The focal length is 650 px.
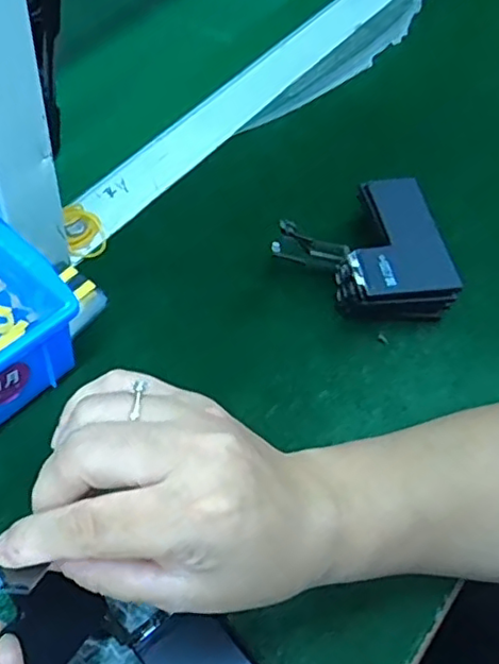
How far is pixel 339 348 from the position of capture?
41.1cm

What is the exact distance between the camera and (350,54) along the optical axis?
1.963 feet

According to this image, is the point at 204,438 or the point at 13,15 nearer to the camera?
the point at 204,438

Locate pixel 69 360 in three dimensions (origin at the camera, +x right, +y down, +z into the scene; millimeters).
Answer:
(-104, 17, 365)

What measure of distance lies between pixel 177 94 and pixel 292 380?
69.39 inches

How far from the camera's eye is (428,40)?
0.65m

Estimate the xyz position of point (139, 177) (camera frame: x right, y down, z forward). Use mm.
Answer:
(-82, -114, 489)

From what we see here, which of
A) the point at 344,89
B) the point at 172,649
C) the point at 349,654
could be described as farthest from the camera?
the point at 344,89

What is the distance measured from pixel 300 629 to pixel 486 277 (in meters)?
0.30

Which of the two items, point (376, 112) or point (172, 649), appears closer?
point (172, 649)

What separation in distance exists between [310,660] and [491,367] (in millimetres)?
214

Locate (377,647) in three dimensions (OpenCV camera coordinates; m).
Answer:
(0.061, 0.152, 0.307)

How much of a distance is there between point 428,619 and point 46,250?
30.2 cm

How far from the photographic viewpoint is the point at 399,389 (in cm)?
39.5

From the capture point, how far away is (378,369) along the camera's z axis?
40.2 cm

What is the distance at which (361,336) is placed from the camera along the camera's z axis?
1.376 feet

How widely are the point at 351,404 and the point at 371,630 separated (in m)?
0.13

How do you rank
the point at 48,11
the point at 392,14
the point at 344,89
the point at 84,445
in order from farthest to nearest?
the point at 392,14 → the point at 344,89 → the point at 48,11 → the point at 84,445

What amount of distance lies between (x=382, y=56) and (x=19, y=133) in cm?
39.9

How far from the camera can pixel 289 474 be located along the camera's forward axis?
0.793 ft

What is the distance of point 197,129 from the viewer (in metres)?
0.53

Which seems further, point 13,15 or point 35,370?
point 35,370

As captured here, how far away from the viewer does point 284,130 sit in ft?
1.77
